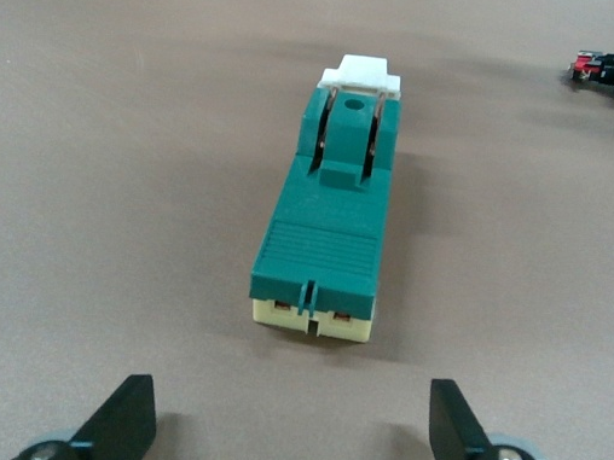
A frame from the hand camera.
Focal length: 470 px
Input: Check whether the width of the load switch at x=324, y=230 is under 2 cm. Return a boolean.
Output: false
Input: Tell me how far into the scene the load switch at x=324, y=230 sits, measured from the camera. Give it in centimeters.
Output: It's 17.5 cm away.
